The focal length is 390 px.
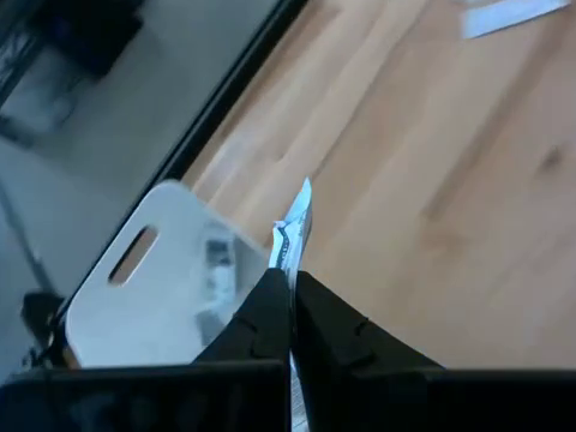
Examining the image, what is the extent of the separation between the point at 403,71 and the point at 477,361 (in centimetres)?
21.9

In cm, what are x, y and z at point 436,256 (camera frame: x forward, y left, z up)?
(25.3, -9.3, -2.5)

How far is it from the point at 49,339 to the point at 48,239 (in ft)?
5.80

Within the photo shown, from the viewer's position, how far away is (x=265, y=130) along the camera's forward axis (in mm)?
362

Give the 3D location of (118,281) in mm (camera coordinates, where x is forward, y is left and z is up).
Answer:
(293, 133, -51)

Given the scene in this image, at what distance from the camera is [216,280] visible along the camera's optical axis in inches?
12.05

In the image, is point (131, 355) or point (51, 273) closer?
point (131, 355)

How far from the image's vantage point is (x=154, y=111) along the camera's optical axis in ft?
5.98

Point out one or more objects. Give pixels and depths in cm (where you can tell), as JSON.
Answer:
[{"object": "white tray", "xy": [141, 288], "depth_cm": 30.1}, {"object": "thin white packet", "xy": [293, 222]}]

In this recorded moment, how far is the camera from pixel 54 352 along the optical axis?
348 millimetres

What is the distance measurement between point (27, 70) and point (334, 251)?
2.76 metres

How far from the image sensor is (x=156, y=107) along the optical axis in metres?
1.82

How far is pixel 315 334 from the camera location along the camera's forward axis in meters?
0.08

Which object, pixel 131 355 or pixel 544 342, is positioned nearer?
pixel 544 342

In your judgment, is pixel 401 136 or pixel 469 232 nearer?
pixel 469 232

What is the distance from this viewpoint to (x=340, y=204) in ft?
0.98

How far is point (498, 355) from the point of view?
0.717 ft

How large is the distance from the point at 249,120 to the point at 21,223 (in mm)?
2182
